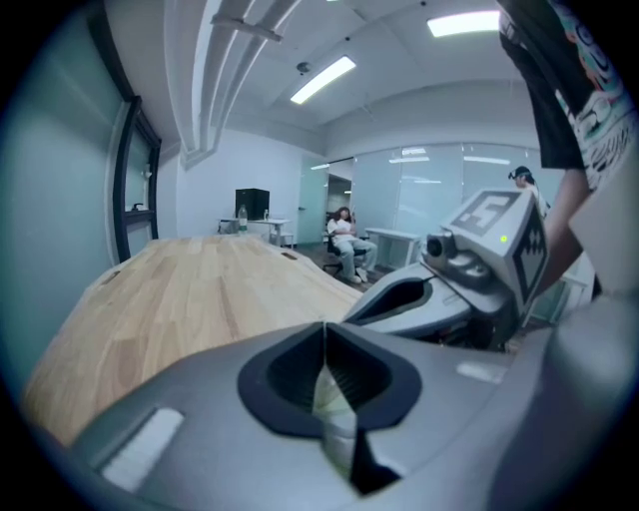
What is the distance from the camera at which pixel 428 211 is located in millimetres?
2303

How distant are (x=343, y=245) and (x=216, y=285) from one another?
6.403 ft

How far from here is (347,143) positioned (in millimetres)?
3318

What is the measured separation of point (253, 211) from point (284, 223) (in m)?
0.532

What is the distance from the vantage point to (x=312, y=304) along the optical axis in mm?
315

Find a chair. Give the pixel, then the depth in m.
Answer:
(361, 247), 2.330 m

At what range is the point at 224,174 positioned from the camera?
244.9 cm

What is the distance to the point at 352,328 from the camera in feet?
0.311

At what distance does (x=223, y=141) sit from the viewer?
2.242 metres

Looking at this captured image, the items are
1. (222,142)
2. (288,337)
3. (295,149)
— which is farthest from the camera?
(295,149)

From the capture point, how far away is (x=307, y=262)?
58.5 centimetres

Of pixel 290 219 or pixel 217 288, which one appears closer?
pixel 217 288

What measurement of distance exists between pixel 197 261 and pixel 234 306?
357 millimetres

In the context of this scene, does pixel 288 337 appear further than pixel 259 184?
No

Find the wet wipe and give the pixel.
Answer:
[333,398]

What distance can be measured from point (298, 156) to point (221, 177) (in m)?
1.898

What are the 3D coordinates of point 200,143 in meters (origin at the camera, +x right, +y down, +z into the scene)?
(-1.983, -1.773, 1.745)

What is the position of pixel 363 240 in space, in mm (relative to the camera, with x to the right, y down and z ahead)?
(726, -190, 2503)

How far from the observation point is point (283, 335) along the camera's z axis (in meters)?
0.081
